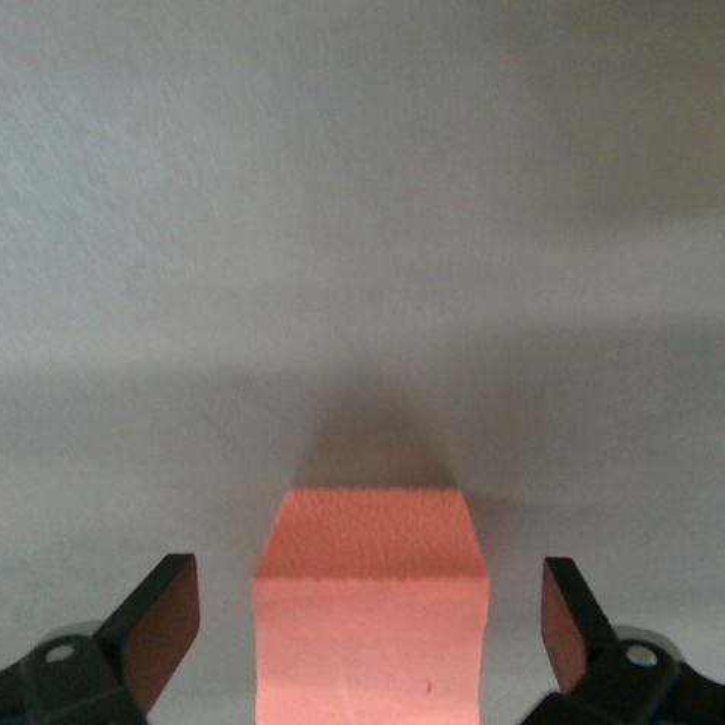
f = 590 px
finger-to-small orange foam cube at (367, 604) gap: 27 mm.
